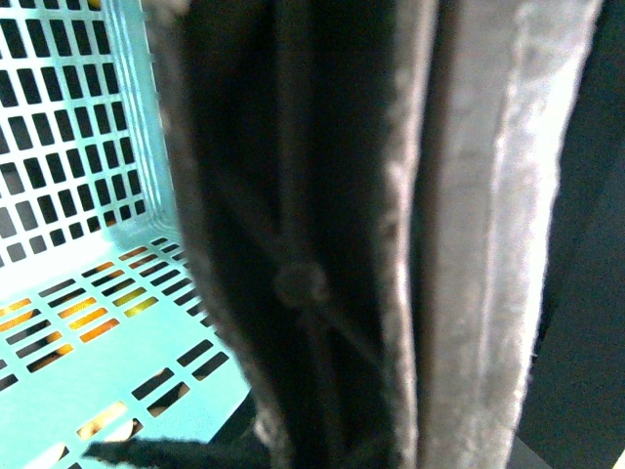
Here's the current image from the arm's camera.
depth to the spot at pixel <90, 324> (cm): 25
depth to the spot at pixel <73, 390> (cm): 21
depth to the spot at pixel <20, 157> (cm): 26
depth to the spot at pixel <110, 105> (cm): 29
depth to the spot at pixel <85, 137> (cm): 28
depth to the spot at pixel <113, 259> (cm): 30
